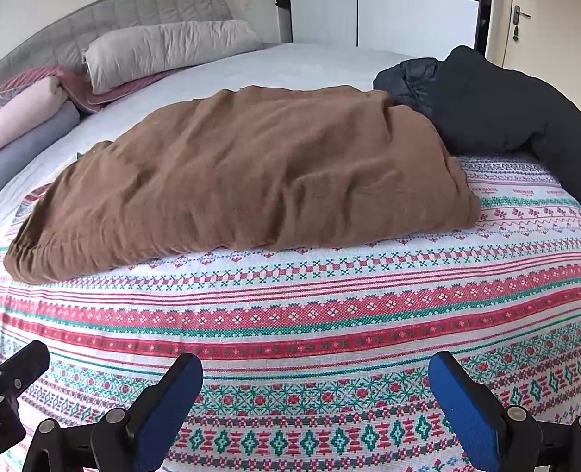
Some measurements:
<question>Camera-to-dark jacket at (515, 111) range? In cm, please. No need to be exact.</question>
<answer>Depth: 30 cm.</answer>
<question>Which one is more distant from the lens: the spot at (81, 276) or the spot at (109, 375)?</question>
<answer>The spot at (81, 276) is the farther one.</answer>
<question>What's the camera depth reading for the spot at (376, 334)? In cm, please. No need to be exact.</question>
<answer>The camera is 19 cm from the spot at (376, 334).</answer>
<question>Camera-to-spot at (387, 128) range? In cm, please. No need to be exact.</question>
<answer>32 cm or so.</answer>
